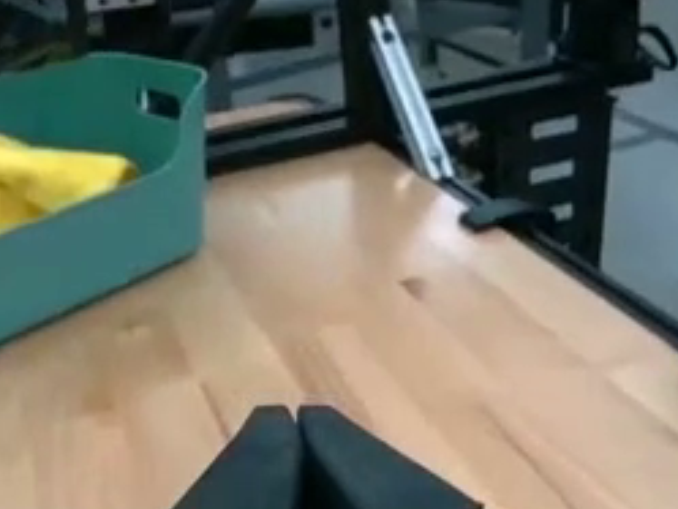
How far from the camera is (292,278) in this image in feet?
1.928

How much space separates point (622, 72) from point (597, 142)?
0.069 meters

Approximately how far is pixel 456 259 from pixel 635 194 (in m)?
2.439

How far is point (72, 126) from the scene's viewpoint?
0.681m

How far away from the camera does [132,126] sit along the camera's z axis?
674 mm

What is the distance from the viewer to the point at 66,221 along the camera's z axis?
529 millimetres

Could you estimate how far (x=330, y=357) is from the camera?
496 millimetres

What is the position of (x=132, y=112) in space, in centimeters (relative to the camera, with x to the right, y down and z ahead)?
(-16.0, -10.9, 67.2)

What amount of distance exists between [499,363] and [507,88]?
448 mm

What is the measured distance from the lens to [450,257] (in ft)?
1.966

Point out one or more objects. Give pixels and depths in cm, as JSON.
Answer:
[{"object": "teal basket", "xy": [23, 243], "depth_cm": 51.2}]

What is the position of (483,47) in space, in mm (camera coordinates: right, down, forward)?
(582, -855, 3845)

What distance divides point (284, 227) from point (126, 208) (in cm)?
14.1

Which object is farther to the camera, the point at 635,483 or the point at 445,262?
the point at 445,262

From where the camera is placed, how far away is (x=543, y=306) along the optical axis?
533 mm

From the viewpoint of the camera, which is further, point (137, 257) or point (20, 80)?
point (20, 80)

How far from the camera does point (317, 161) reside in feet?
2.595

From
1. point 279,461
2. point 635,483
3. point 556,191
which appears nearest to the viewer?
point 279,461
